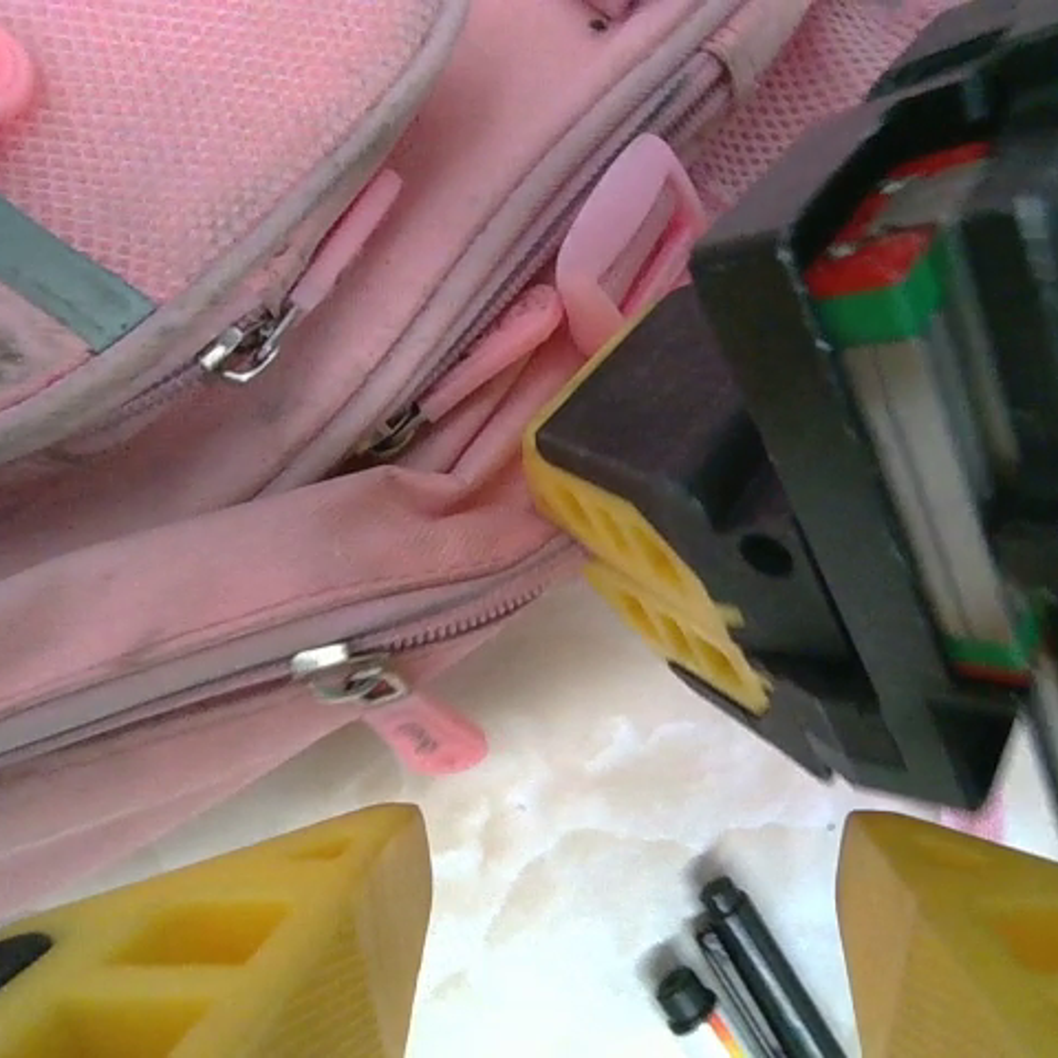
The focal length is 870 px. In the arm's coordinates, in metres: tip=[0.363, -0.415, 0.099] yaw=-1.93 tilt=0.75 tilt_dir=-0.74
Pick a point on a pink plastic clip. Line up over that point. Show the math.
Pink plastic clip: at (624, 254)
Where the gripper would land: (498, 801)
Error right in the picture: about 0.009 m
Error up in the picture: about 0.091 m
Picture right, in the arm's axes = (cos(yaw), sin(yaw)) = (cos(-1.93), sin(-1.93)) = (-0.352, -0.936)
Picture up, in the arm's axes = (-sin(yaw), cos(yaw)) = (0.936, -0.352)
Move = error right * picture right + error up * picture up = 0.009 * (-0.352, -0.936) + 0.091 * (0.936, -0.352) = (0.082, -0.040) m
Target = tip + move = (0.363, -0.415) + (0.082, -0.040) = (0.445, -0.455) m
Length of the move = sqrt(0.082^2 + (-0.040)^2) = 0.091 m
Lined up before moving (within 0.02 m)? 0.091 >= 0.02, so no
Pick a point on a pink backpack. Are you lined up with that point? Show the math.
Pink backpack: at (276, 263)
Where the gripper would land: (498, 801)
Error right in the picture: about -0.044 m
Error up in the picture: about 0.074 m
Picture right, in the arm's axes = (cos(yaw), sin(yaw)) = (cos(-1.93), sin(-1.93)) = (-0.352, -0.936)
Picture up, in the arm's axes = (-sin(yaw), cos(yaw)) = (0.936, -0.352)
Move = error right * picture right + error up * picture up = -0.044 * (-0.352, -0.936) + 0.074 * (0.936, -0.352) = (0.085, 0.015) m
Target = tip + move = (0.363, -0.415) + (0.085, 0.015) = (0.448, -0.400) m
Length of the move = sqrt(0.085^2 + 0.015^2) = 0.086 m
Lined up (within 0.02 m)? 0.086 >= 0.02, so no
